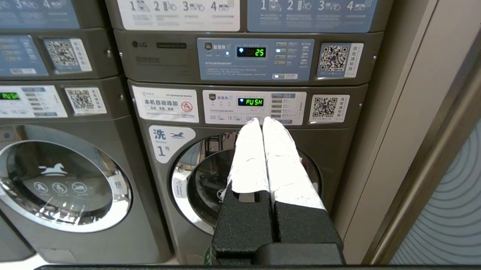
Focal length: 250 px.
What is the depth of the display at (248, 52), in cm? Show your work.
True size ≈ 7.0 cm
Endpoints: (237, 52), (266, 52)
Size in pixels = 266 - 237 = 29 px
Depth = focal length * true size / size in pixels = 250 * 7.0 / 29 = 60.3 cm
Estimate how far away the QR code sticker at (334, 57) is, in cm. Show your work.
True size ≈ 6.3 cm
Endpoints: (333, 71), (335, 45)
Size in pixels = sqrt((335 - 333)^2 + (71 - 45)^2) = 26 px
Depth = focal length * true size / size in pixels = 250 * 6.3 / 26 = 60.6 cm
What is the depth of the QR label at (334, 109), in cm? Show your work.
True size ≈ 10.4 cm
Endpoints: (311, 109), (347, 109)
Size in pixels = 347 - 311 = 36 px
Depth = focal length * true size / size in pixels = 250 * 10.4 / 36 = 72.2 cm
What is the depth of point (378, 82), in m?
0.688
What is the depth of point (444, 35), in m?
0.552
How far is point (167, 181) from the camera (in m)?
0.888
